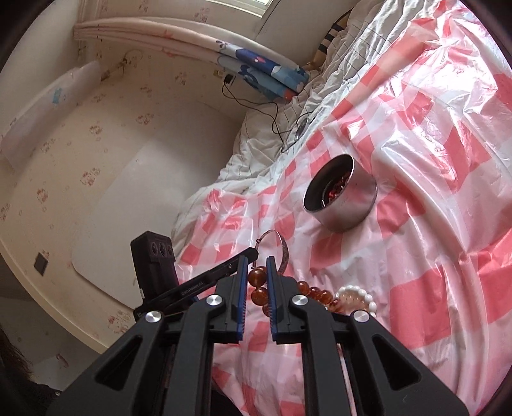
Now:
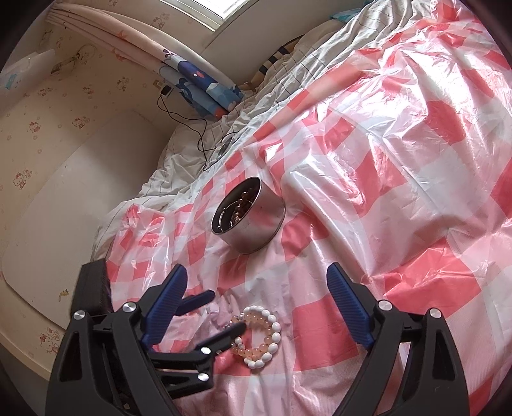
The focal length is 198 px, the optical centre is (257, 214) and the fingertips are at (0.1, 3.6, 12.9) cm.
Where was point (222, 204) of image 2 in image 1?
[313, 183]
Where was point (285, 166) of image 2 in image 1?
[373, 142]
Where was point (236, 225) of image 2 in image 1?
[331, 202]
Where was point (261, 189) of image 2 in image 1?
[354, 166]
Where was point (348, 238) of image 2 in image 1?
[446, 214]
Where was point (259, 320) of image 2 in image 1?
[354, 300]
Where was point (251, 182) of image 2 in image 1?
[342, 160]
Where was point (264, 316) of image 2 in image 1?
[361, 295]
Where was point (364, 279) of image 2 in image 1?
[462, 256]
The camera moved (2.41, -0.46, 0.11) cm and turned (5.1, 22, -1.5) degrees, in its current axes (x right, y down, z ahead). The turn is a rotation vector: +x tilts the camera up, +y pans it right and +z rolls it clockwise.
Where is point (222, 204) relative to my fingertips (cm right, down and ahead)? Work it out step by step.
In image 1: (313, 183)
Lens distortion: too large to triangulate
Depth ≈ 30.7 cm
Right of the camera = (x − centre x) × depth / focal length = (222 − 257) × 30.7 / 198 = -5.4 cm
Down from the camera = (y − centre y) × depth / focal length = (204 − 214) × 30.7 / 198 = -1.6 cm
From the fingertips = (right, down, depth) − fingertips = (-5.4, -1.6, 30.7) − (0.1, 3.6, 12.9) = (-5.5, -5.2, 17.8) cm
Between the fingers? no
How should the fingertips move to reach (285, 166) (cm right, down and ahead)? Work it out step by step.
In image 1: (373, 142)
Lens distortion: too large to triangulate
Depth ≈ 26.2 cm
Right of the camera ≈ 3.9 cm
Down from the camera ≈ -6.6 cm
From the fingertips = (right, down, depth) − fingertips = (3.9, -6.6, 26.2) − (0.1, 3.6, 12.9) = (3.8, -10.2, 13.3) cm
Between the fingers? no
